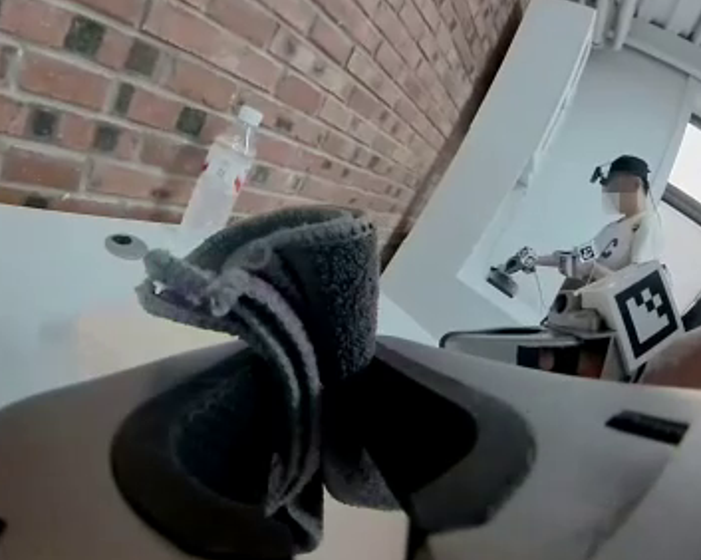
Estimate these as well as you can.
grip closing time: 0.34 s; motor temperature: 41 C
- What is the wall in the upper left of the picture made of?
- Brick
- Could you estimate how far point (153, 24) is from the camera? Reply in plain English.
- Approximately 22.9 cm.
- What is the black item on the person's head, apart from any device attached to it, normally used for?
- Shading the face from the sun
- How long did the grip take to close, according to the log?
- The grip took 0.34 s to close.
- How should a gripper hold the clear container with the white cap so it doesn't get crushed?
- Gently, with light pressure
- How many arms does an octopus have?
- Eight
